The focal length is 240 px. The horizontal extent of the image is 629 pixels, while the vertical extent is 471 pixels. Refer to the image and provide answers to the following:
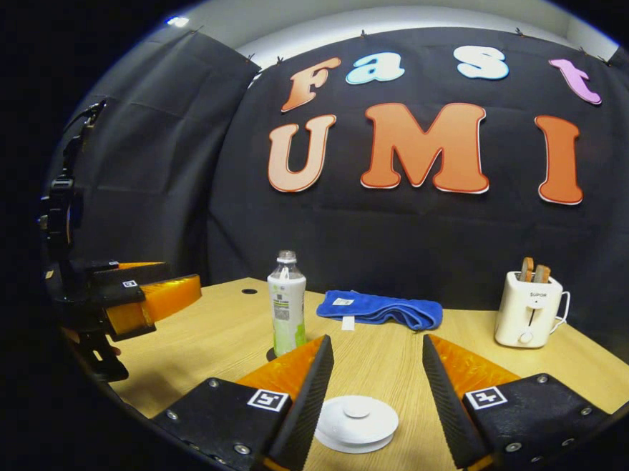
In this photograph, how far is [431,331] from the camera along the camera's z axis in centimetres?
44.3

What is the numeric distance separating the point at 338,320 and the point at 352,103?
790 mm

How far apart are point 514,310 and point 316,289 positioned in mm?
607

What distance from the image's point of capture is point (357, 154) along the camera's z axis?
656mm

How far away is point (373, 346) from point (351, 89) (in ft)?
3.011

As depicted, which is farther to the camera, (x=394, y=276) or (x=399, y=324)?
(x=394, y=276)

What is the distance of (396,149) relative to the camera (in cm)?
58.2

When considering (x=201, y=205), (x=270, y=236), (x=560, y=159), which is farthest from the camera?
(x=201, y=205)

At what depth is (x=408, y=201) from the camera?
0.574 meters

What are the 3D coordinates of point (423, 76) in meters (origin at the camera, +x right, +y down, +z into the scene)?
(0.313, -0.620, 0.522)

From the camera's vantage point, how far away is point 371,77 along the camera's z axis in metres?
0.637

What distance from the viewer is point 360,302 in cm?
61.9

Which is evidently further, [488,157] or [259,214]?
[259,214]

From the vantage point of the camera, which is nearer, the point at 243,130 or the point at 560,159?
the point at 560,159

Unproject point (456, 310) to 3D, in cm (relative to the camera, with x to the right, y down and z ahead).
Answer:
(39.5, 25.3, 53.2)

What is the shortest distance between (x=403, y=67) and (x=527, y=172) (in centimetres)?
60.2

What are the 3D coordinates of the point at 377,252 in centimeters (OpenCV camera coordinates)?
(18.1, 5.7, 63.9)

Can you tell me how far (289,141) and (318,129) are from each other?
0.137m

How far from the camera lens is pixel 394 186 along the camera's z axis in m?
0.593

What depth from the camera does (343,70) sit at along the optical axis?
71.5cm

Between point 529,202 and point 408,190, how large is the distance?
1.109ft

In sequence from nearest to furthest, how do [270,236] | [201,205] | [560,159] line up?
1. [560,159]
2. [270,236]
3. [201,205]

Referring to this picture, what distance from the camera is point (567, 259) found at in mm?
308
